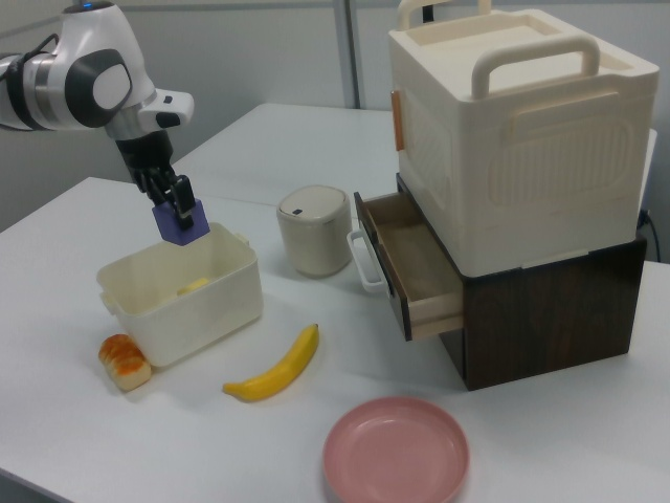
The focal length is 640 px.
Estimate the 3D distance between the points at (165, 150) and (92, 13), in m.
0.217
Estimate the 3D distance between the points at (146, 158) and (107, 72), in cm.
16.6
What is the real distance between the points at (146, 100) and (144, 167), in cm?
10.3
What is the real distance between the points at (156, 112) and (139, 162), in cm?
8.7
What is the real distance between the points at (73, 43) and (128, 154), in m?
0.186
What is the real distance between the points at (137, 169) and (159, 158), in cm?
3.7
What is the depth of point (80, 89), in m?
0.768
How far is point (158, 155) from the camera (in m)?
0.941
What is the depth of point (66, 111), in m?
0.777
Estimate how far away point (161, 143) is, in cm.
93.9
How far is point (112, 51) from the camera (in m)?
0.817
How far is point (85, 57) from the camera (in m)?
0.781
